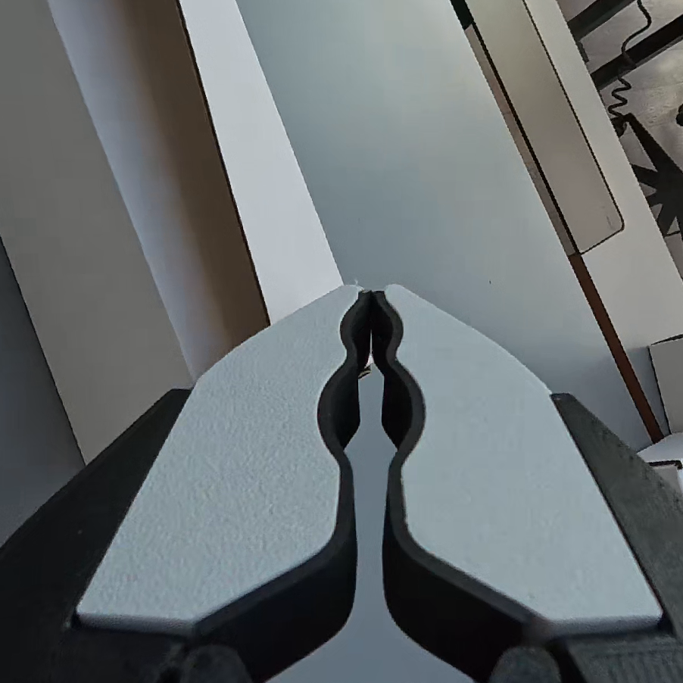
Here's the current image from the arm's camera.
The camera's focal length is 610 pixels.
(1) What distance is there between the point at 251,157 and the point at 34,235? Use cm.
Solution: The point at 251,157 and the point at 34,235 sit about 9.3 cm from each other.
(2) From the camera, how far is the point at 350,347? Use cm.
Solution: The camera is separated from the point at 350,347 by 10.8 cm.
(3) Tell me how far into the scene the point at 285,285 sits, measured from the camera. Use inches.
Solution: Relative to the camera, the point at 285,285 sits at a depth of 5.5 in.
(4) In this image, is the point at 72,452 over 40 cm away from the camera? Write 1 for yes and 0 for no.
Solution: 0
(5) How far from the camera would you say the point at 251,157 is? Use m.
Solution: The depth of the point at 251,157 is 0.143 m.
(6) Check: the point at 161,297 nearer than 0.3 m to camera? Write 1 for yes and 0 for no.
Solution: 1
